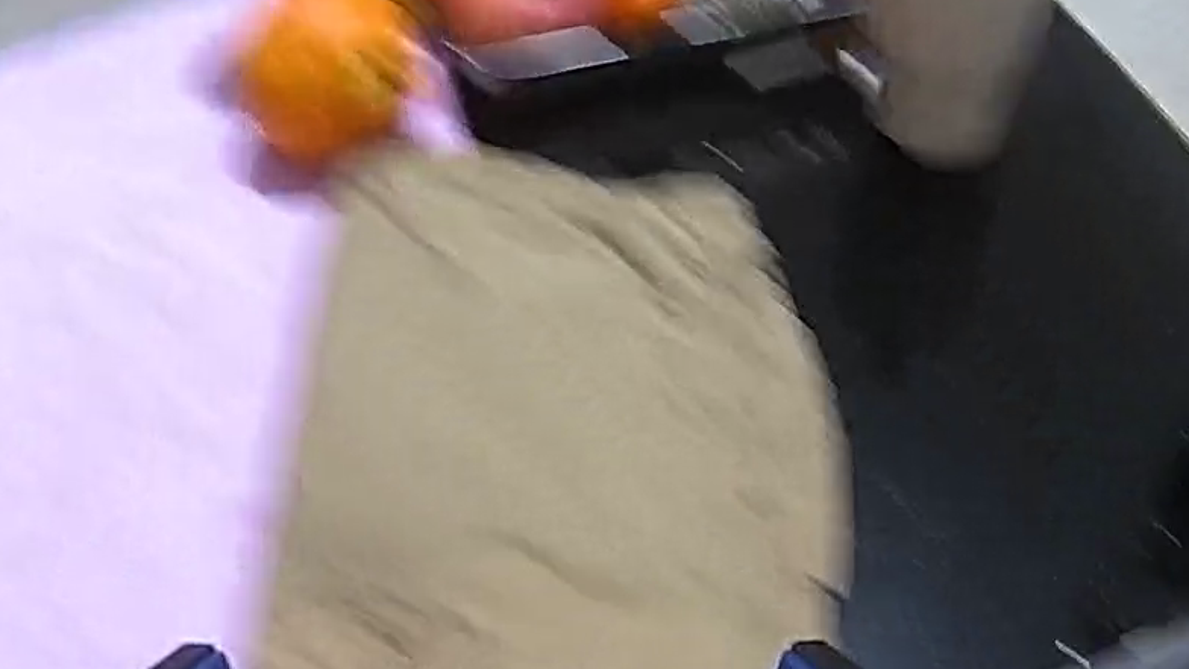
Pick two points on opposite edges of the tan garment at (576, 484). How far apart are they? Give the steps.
True size ~ 21.9 cm
Edge pixels: (302, 435), (848, 534)
Apparent size = sqrt((848 - 302)**2 + (534 - 435)**2) = 555 px
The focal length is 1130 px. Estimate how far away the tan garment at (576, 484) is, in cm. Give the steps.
Distance = focal length * true size / apparent size = 1130 * 21.9 / 555 = 44.6 cm
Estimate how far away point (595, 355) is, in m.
0.47
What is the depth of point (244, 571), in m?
0.46
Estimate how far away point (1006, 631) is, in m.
0.41
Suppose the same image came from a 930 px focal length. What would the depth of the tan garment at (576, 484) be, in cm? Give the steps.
Distance = focal length * true size / apparent size = 930 * 21.9 / 555 = 36.7 cm
